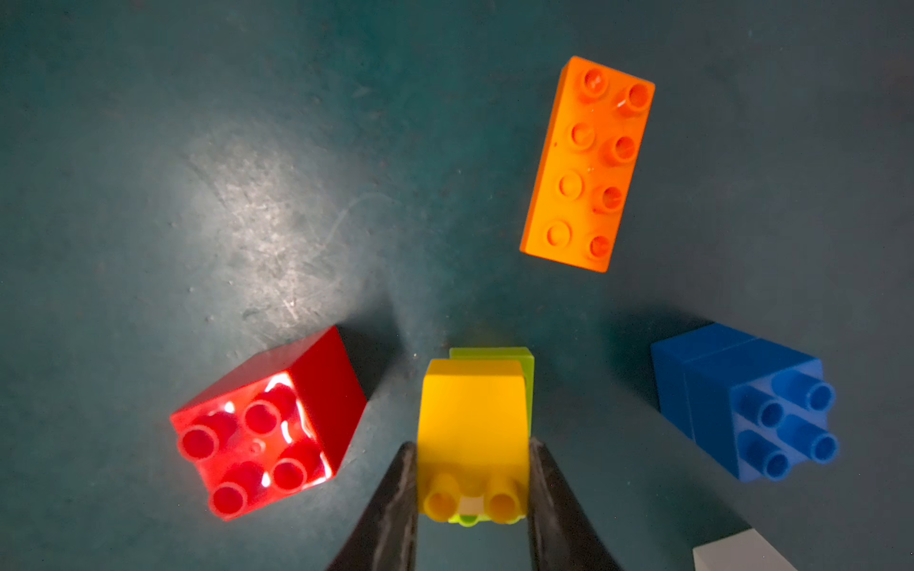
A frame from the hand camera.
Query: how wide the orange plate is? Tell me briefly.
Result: The orange plate is approximately 3.3 cm in width.
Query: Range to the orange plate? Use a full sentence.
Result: From the look of it, the orange plate is 10.9 cm from the camera.
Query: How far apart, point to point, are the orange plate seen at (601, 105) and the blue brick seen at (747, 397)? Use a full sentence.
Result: The distance separating the orange plate seen at (601, 105) and the blue brick seen at (747, 397) is roughly 9.7 cm.
